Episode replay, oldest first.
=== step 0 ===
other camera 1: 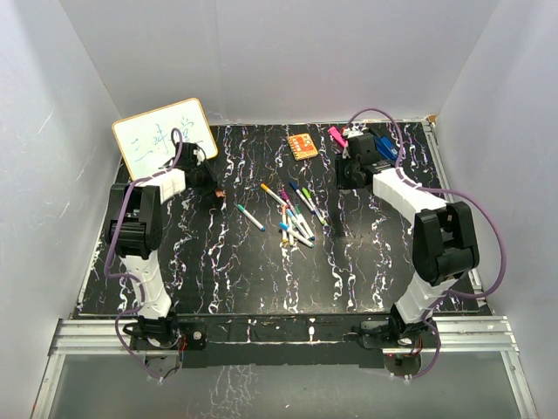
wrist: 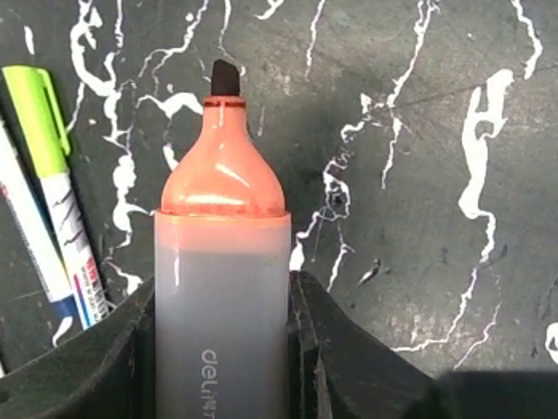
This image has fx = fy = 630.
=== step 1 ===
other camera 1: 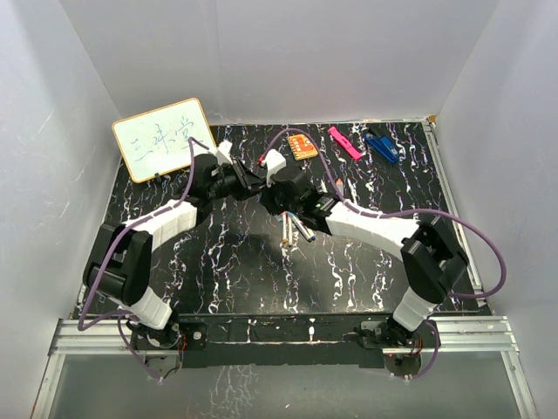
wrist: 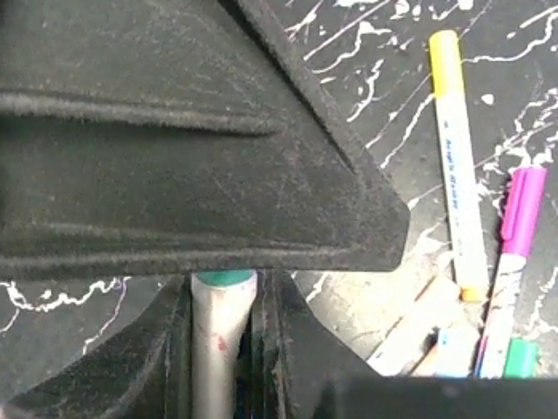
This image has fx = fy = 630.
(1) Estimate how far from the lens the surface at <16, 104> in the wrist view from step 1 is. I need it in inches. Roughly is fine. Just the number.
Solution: 3
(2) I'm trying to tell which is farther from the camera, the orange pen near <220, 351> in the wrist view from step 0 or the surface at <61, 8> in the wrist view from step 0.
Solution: surface at <61, 8> in the wrist view from step 0
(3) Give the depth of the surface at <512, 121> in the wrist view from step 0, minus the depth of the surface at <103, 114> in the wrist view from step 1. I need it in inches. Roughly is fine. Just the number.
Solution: 5
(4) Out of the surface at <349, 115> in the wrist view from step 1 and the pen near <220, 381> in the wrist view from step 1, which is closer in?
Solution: pen near <220, 381> in the wrist view from step 1
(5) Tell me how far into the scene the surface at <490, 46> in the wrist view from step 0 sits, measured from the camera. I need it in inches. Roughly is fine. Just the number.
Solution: 9
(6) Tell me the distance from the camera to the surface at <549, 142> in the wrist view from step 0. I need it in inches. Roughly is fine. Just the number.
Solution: 9
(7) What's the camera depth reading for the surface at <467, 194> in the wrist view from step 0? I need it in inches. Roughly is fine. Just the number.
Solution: 9
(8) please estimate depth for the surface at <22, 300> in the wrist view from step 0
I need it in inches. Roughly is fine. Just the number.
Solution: 10
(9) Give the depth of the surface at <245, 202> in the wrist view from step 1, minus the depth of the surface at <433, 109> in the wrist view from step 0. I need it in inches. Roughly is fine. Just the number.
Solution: -5
